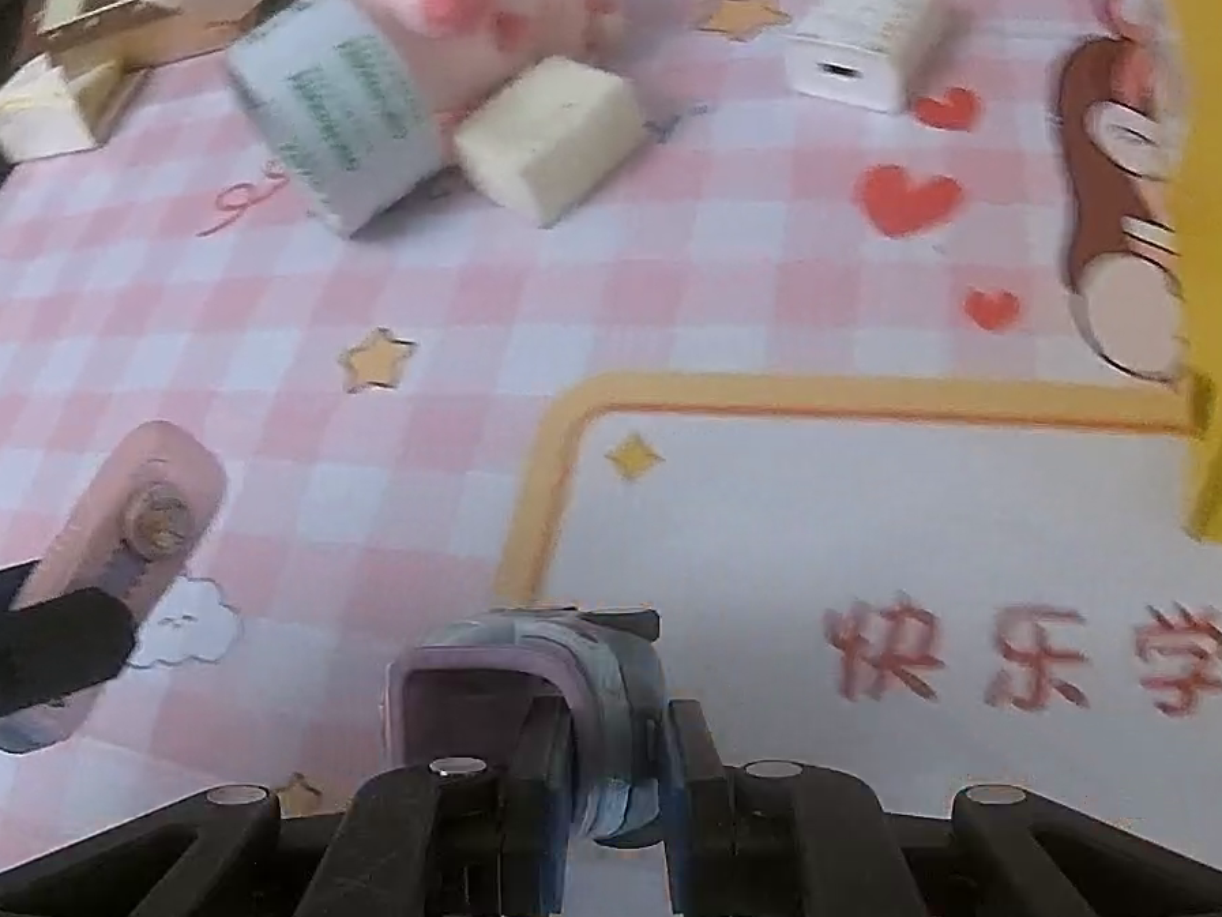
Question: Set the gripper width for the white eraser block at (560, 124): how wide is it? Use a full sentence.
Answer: To fit around the white eraser block at (560, 124), the fingers should spread 6.2 cm.

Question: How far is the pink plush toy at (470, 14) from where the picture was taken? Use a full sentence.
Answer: The z-distance from the camera to the pink plush toy at (470, 14) is 31.3 cm.

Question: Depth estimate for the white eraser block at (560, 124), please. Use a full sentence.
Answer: The z-distance from the camera to the white eraser block at (560, 124) is 32.4 cm.

